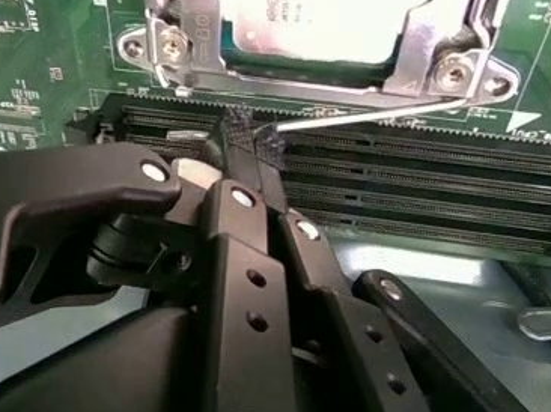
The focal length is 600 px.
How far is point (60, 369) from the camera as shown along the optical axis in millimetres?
67

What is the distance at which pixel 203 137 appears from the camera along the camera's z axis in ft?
0.547

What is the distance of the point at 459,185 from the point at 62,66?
0.119 metres

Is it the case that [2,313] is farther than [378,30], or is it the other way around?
[378,30]

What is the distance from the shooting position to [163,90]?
0.168 meters

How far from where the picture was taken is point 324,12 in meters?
0.139

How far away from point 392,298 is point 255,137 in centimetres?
5.6

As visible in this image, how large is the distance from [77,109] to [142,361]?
0.397ft

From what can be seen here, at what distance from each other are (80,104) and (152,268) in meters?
0.086

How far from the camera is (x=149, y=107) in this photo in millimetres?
169

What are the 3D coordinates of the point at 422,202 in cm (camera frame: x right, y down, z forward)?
(4.3, -0.1, 18.4)

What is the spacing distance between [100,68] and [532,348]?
0.148 meters

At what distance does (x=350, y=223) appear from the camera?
194 millimetres

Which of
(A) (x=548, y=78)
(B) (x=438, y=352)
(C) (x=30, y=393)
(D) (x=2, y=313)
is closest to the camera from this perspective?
(C) (x=30, y=393)

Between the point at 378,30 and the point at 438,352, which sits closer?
the point at 438,352

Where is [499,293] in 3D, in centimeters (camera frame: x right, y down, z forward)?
(6.8, 2.7, 19.6)

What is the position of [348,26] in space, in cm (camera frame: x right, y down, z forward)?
(1.7, -4.2, 14.1)

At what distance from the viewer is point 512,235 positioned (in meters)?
0.188

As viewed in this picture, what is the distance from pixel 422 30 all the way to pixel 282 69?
0.035 metres

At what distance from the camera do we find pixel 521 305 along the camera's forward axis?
0.193m

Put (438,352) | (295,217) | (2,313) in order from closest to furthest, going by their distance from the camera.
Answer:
(2,313) → (438,352) → (295,217)

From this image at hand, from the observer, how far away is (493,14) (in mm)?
140

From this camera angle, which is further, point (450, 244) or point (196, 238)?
point (450, 244)
